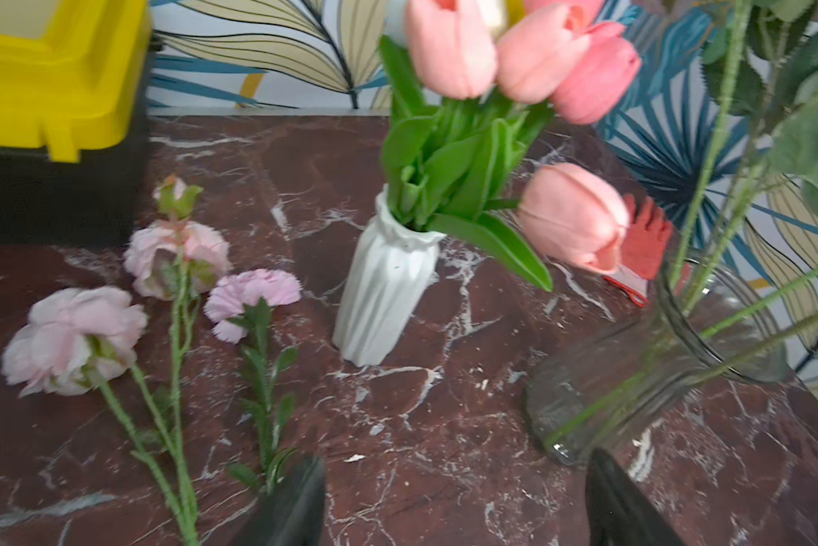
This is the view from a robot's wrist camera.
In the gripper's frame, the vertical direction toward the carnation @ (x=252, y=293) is down.
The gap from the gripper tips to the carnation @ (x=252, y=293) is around 11.9 inches.
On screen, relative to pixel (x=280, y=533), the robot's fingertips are higher.
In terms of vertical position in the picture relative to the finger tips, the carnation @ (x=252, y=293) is further up.
